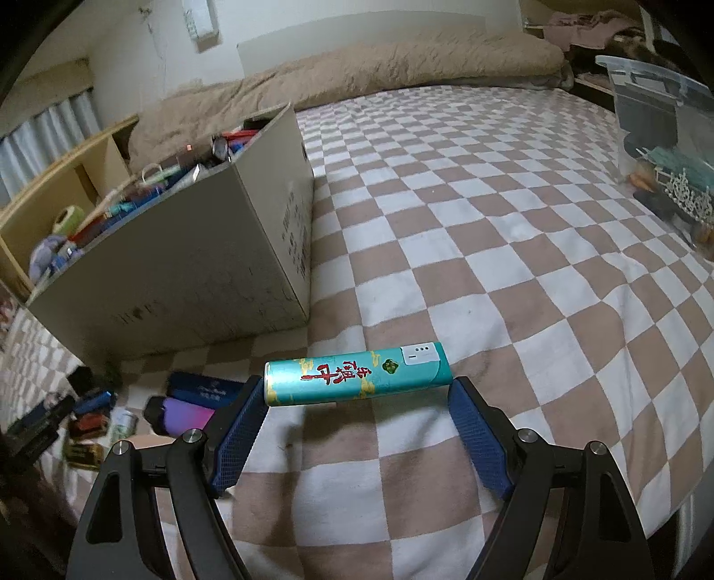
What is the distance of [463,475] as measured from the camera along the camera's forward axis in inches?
3.59

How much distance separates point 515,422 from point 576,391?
0.04 m

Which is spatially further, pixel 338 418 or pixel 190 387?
pixel 190 387

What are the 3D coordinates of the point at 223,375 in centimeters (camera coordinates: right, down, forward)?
(-8.9, 4.5, 16.0)

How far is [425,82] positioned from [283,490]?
1.08 meters

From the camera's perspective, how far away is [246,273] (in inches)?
5.62

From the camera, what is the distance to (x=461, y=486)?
88 millimetres

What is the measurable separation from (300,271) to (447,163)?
0.775ft

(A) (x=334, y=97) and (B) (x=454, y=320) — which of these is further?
(A) (x=334, y=97)

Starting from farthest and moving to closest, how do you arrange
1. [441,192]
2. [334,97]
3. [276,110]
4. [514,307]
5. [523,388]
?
[334,97], [276,110], [441,192], [514,307], [523,388]

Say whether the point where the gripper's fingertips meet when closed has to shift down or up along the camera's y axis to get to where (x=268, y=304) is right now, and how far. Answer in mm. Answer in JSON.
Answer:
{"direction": "up", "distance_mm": 37}

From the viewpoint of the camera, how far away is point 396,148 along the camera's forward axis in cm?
35.6

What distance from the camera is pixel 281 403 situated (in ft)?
0.34

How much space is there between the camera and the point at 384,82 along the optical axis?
2.317 feet

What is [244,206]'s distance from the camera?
0.372 ft

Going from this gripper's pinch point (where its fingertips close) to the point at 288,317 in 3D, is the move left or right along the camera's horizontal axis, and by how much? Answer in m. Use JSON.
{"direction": "left", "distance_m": 0.047}

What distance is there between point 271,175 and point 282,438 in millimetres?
149

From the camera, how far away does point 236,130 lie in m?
0.27

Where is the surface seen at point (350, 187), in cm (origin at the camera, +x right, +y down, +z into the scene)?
(-1.1, -13.3, 28.7)

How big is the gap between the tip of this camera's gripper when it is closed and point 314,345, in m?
0.04

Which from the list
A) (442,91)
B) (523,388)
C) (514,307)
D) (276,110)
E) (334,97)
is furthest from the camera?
(334,97)

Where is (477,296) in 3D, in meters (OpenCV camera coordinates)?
(0.070, -0.006, 0.153)

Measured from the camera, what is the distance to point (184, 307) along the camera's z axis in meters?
0.15

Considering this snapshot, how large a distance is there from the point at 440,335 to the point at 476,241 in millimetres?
90

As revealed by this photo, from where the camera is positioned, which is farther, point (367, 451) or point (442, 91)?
point (442, 91)

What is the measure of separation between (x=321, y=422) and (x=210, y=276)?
10.0cm

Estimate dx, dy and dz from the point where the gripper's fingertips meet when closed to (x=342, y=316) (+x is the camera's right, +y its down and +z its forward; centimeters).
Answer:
(-1.2, -3.1, 3.9)
